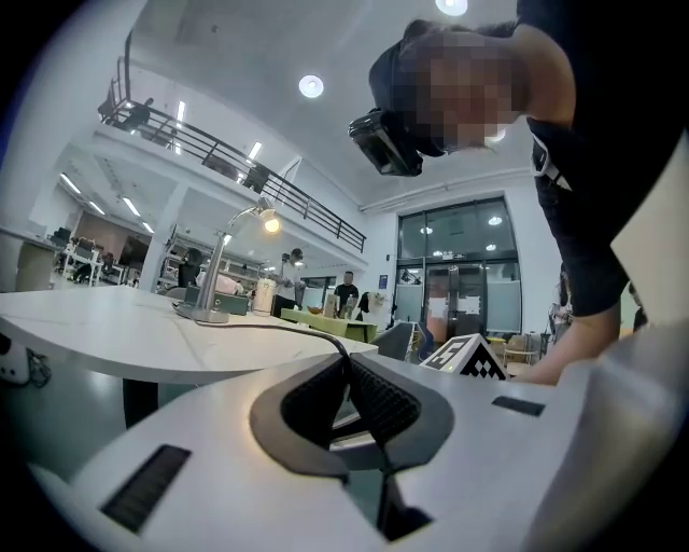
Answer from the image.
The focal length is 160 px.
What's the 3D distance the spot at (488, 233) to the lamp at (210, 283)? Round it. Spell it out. five hundred thirty-eight centimetres
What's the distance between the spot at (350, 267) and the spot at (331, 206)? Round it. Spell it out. two hundred thirteen centimetres
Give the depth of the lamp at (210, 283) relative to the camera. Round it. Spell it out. thirty-eight centimetres
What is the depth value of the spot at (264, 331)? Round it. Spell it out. forty-one centimetres
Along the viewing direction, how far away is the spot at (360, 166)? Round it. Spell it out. four hundred seventy-five centimetres
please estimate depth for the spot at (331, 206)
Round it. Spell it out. four hundred eighty-one centimetres
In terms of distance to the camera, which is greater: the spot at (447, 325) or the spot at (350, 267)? the spot at (350, 267)
